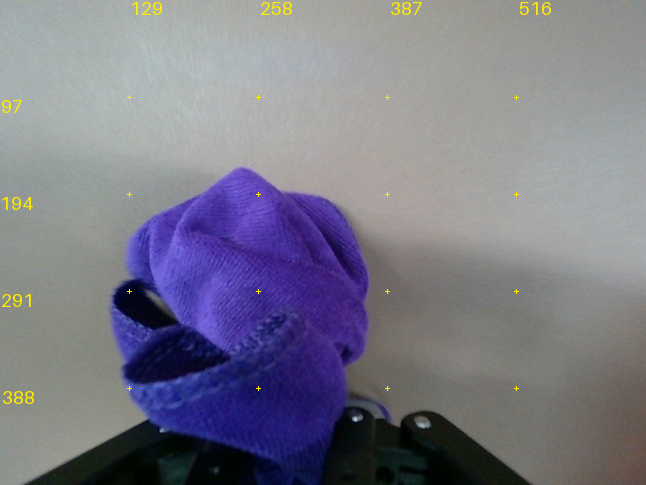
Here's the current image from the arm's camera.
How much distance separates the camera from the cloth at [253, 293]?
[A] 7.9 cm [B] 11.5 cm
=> [B] 11.5 cm
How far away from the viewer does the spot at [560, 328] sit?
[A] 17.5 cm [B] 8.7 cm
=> [A] 17.5 cm
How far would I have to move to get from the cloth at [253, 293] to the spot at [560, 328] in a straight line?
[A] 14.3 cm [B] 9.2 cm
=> [A] 14.3 cm
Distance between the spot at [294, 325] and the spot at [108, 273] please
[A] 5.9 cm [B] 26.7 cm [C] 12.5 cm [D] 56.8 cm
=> [C] 12.5 cm
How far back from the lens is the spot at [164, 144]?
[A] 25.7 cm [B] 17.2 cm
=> [B] 17.2 cm
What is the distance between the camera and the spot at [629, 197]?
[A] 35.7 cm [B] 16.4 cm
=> [B] 16.4 cm
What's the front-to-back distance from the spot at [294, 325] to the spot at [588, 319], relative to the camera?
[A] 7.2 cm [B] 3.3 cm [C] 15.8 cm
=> [A] 7.2 cm
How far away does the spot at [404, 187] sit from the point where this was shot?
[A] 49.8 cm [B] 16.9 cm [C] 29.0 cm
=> [B] 16.9 cm
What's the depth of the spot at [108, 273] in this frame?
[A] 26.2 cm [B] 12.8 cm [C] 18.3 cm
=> [C] 18.3 cm
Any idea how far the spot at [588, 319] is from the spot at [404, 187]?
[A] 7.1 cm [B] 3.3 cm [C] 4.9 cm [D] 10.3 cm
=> [D] 10.3 cm
